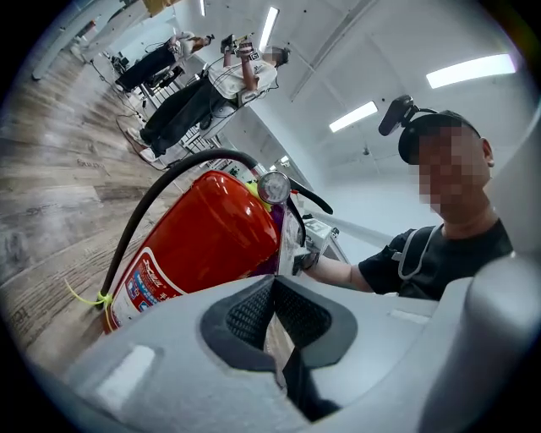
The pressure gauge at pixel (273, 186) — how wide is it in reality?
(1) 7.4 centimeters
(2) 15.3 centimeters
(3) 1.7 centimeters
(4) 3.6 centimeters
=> (4) 3.6 centimeters
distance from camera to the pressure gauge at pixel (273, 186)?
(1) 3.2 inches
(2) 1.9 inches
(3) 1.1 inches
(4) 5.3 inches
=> (4) 5.3 inches
